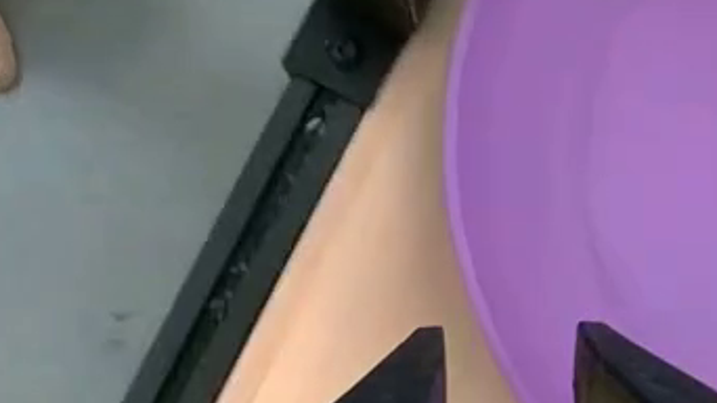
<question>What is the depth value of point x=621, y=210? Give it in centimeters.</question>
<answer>15.7 cm.</answer>
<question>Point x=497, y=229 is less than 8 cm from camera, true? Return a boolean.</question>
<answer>False</answer>
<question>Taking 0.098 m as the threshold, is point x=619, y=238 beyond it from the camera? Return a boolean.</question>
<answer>True</answer>
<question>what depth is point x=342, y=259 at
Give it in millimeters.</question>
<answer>164 mm.</answer>
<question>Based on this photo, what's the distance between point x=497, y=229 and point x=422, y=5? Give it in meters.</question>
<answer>0.055 m.</answer>
